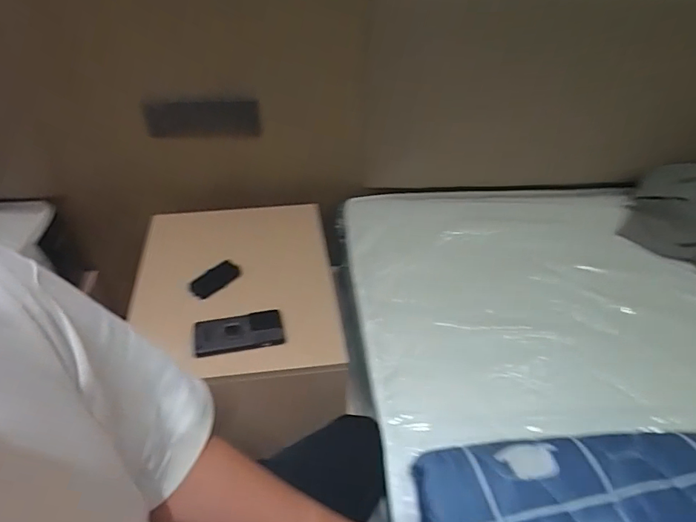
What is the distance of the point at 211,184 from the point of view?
4.112ft

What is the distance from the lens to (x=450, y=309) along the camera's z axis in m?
0.965

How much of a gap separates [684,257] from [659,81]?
0.446 m

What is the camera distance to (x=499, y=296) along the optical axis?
39.36 inches

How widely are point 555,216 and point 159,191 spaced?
100.7 centimetres

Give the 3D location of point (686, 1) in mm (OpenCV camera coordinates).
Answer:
(712, -545, 1043)

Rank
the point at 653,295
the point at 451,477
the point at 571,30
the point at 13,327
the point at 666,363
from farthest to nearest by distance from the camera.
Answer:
the point at 571,30
the point at 653,295
the point at 666,363
the point at 451,477
the point at 13,327

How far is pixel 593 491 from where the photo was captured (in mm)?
621

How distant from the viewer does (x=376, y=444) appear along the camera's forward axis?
0.785 m

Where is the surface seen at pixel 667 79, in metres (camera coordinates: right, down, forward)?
(0.784, -0.445, 1.211)

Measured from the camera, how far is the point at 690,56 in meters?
1.142

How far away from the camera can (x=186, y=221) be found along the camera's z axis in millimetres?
1178

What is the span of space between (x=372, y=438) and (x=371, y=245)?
0.458 meters

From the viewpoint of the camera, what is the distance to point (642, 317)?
3.166 ft

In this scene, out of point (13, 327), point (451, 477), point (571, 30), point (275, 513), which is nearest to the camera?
point (13, 327)

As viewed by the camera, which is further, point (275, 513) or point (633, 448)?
point (633, 448)

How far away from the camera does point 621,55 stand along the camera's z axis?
3.887 ft

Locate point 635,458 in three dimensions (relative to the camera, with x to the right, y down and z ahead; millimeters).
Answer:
(392, 271, 661)

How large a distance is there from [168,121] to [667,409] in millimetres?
1177

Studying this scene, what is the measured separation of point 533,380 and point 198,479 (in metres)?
0.604

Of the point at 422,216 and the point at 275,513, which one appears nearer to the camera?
the point at 275,513

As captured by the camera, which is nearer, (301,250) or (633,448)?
(633,448)

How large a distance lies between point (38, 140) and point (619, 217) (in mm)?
1475
